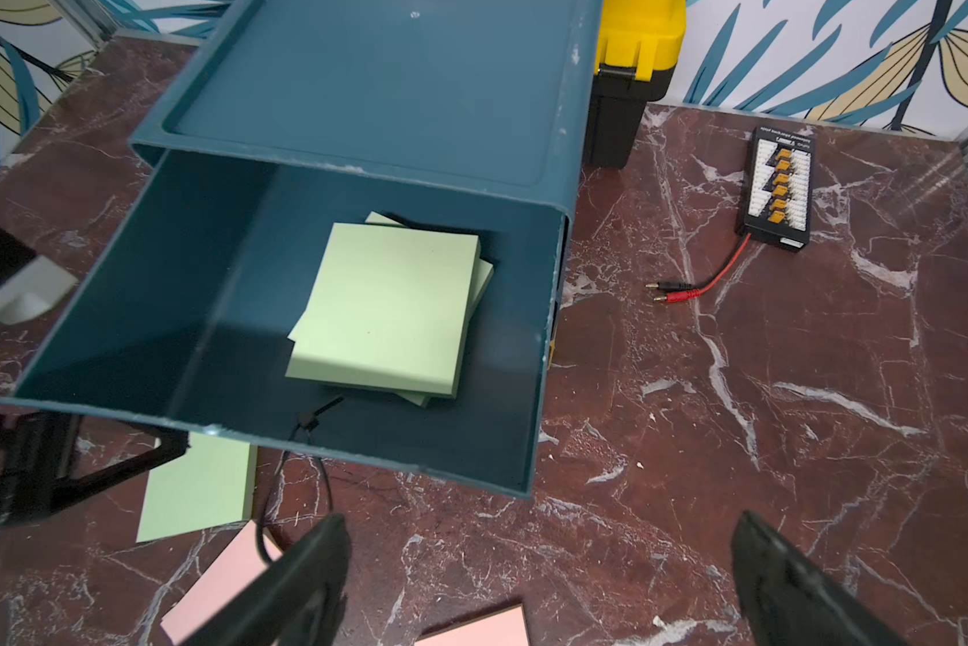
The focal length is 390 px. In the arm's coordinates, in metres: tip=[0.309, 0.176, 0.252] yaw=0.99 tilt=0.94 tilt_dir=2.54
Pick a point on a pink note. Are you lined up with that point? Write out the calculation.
Pink note: pixel (492, 637)
Where the gripper would land if it went straight down: (533, 526)
Offset right in the picture ≈ -0.027 m
Offset up in the picture ≈ -0.064 m
Picture right, in the arm's axes = (cos(yaw), sin(yaw)) = (cos(0.99), sin(0.99)) = (0.549, 0.836)
Picture up, in the arm's axes = (-sin(yaw), cos(yaw)) = (-0.836, 0.549)
Move = offset right * picture right + offset up * picture up = -0.027 * (0.549, 0.836) + (-0.064) * (-0.836, 0.549) = (0.039, -0.058) m
Target = tip + move = (0.309, 0.176) + (0.039, -0.058) = (0.348, 0.118) m
Distance to move = sqrt(0.039^2 + (-0.058)^2) = 0.070 m
Lined up (within 0.02 m)? 0.070 >= 0.02, so no
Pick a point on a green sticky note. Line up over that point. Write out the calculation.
Green sticky note: pixel (198, 489)
Where the gripper would land if it went straight down: (533, 526)
Offset right in the picture ≈ -0.267 m
Offset up in the picture ≈ 0.022 m
Picture right, in the arm's axes = (cos(yaw), sin(yaw)) = (cos(0.99), sin(0.99)) = (0.549, 0.836)
Picture up, in the arm's axes = (-sin(yaw), cos(yaw)) = (-0.836, 0.549)
Move = offset right * picture right + offset up * picture up = -0.267 * (0.549, 0.836) + 0.022 * (-0.836, 0.549) = (-0.165, -0.211) m
Target = tip + move = (0.309, 0.176) + (-0.165, -0.211) = (0.144, -0.035) m
Distance to move = sqrt((-0.165)^2 + (-0.211)^2) = 0.268 m
Lined up already (within 0.02 m)? 0.268 >= 0.02, so no
